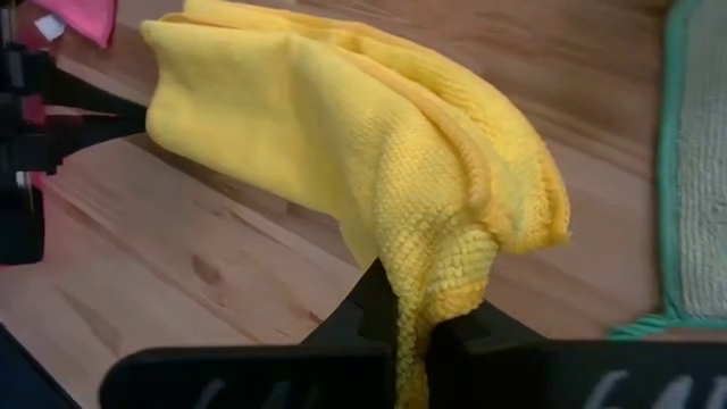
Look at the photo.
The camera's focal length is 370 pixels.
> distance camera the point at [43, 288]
40.6 cm
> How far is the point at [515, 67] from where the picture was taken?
16.7 cm
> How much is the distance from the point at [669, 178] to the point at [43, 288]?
55.9 cm
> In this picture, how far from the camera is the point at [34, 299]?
42.0 cm
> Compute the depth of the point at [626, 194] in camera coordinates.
15.5 cm
